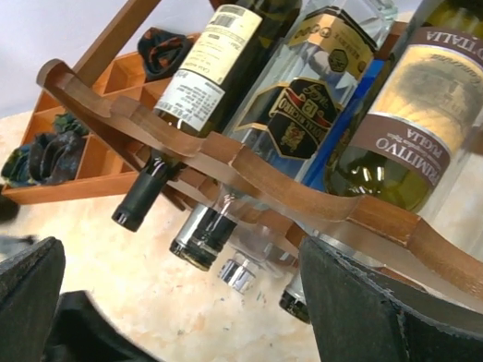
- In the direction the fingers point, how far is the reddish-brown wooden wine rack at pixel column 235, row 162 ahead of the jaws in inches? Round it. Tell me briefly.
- 3 inches.
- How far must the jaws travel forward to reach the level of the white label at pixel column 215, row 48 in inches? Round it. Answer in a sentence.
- That'd be 10 inches.
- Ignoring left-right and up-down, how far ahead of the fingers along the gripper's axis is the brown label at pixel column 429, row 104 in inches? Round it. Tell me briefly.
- About 5 inches.
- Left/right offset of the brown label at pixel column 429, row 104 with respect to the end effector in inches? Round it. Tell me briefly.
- Looks like 6 inches to the right.
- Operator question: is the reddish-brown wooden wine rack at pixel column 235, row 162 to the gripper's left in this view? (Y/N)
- N
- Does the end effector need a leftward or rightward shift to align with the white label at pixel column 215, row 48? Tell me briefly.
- Right, no doubt.
